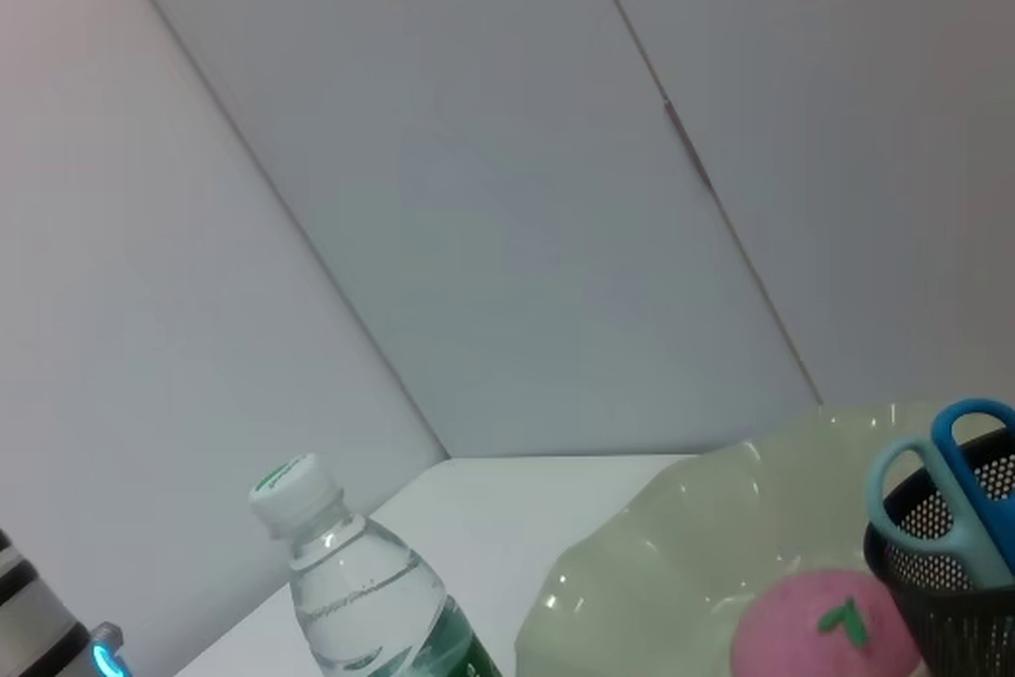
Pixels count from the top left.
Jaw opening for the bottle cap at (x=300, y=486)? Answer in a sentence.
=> The bottle cap at (x=300, y=486) measures 0.030 m across.
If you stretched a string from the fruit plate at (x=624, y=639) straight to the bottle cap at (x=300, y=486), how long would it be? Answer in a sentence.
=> The 3D distance between the fruit plate at (x=624, y=639) and the bottle cap at (x=300, y=486) comes to 0.174 m.
